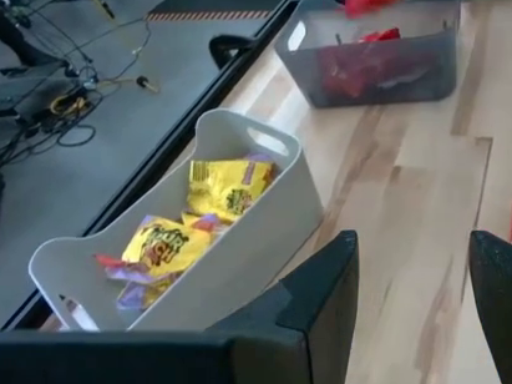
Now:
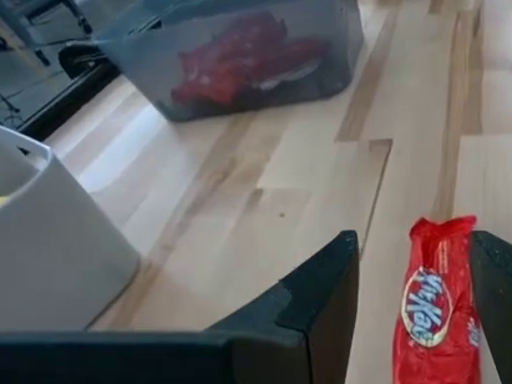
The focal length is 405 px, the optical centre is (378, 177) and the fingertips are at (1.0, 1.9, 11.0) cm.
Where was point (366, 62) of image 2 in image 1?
[466, 71]
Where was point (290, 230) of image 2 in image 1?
[426, 197]
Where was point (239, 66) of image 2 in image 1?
[370, 69]
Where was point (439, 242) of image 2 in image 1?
out of view
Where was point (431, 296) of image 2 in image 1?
out of view
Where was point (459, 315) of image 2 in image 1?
out of view
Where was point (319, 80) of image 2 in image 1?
[434, 86]
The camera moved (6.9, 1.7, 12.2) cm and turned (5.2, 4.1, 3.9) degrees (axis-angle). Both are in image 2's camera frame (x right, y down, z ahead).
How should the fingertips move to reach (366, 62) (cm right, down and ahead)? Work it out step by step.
Match in image 1: (466, 71)
Lens distortion: small
With the camera's turn undone = (466, 71) rotated by (-5.2, -4.1, -3.9) degrees = (429, 106)
Disparity in x = 429 - 366 = 63 px
Pixels from centre = 429 - 378 = 51 px
Depth = (focal length × move right - pixels from centre × move ahead) / disparity = (405 × 6.9 - 51 × 12.2) / 63 = (2794.5 - 622.2) / 63 = 2172.3 / 63 = 34.5 cm
Right of the camera = (x - centre x) × depth / focal length = (366 - 378) × 34.5 / 405 = -1.0 cm
Down from the camera = (y - centre y) × depth / focal length = (62 - 177) × 34.5 / 405 = -9.8 cm
From the fingertips = (right, down, depth) - fingertips = (-1.0, -9.8, 34.5) - (1.0, 1.9, 11.0) = (-2.0, -11.7, 23.5) cm
Between the fingers? no
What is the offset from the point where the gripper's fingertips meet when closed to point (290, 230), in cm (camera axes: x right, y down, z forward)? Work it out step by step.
Match in image 1: (426, 197)
Lens distortion: small
With the camera's turn undone = (426, 197) rotated by (-5.2, -4.1, -3.9) degrees = (400, 232)
Disparity in x = 400 - 290 = 110 px
Pixels from centre = 400 - 378 = 22 px
Depth = (focal length × move right - pixels from centre × move ahead) / disparity = (405 × 6.9 - 22 × 12.2) / 110 = (2794.5 - 268.4) / 110 = 2526.1 / 110 = 23.0 cm
Right of the camera = (x - centre x) × depth / focal length = (290 - 378) × 23.0 / 405 = -5.0 cm
Down from the camera = (y - centre y) × depth / focal length = (230 - 177) × 23.0 / 405 = 3.0 cm
From the fingertips = (right, down, depth) - fingertips = (-5.0, 3.0, 23.0) - (1.0, 1.9, 11.0) = (-6.0, 1.1, 12.0) cm
Between the fingers? no
